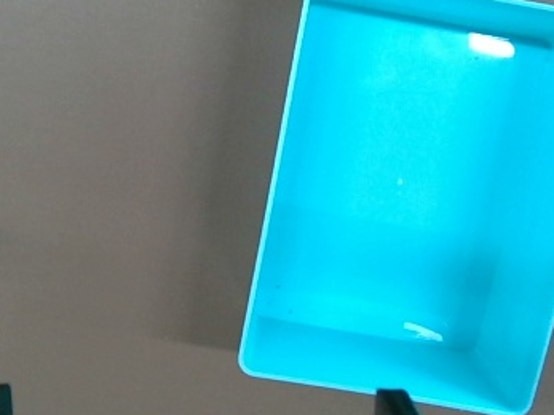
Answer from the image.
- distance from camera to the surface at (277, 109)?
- 55.7 centimetres.
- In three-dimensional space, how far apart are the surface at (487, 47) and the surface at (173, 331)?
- 39.2 centimetres.
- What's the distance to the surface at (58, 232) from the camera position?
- 57.1 centimetres.
